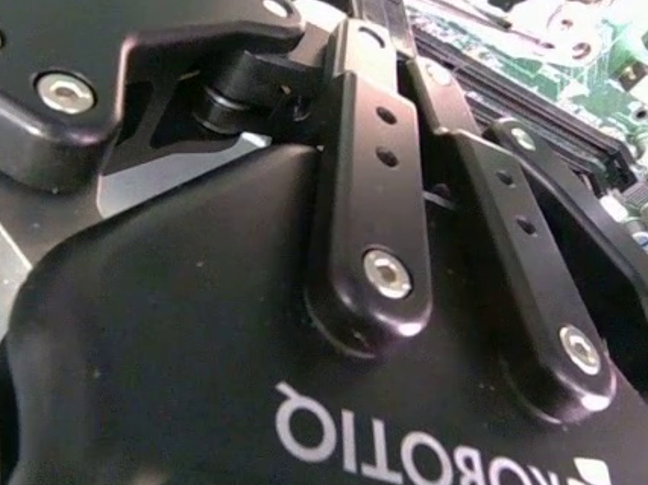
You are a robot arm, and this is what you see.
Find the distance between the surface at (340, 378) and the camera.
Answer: Maybe 0.061 meters.
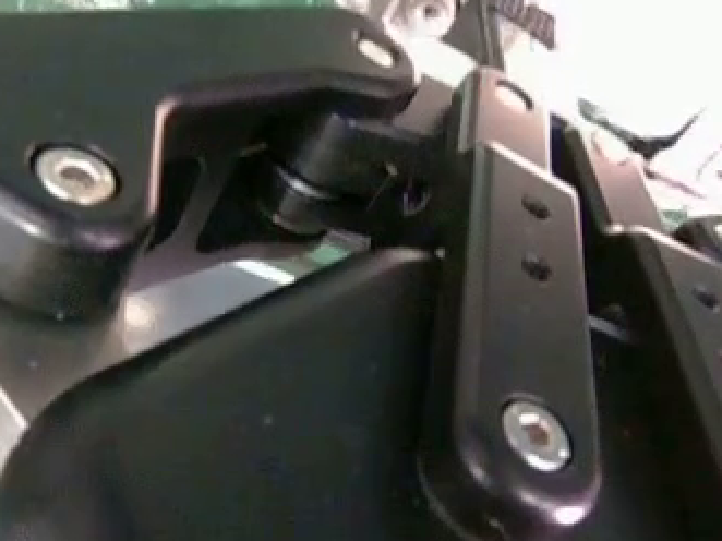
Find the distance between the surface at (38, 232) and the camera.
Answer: Maybe 0.068 meters.
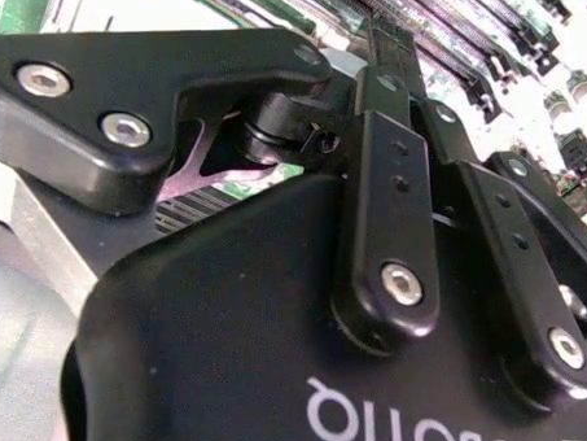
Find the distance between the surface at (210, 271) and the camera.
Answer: Maybe 0.062 meters.
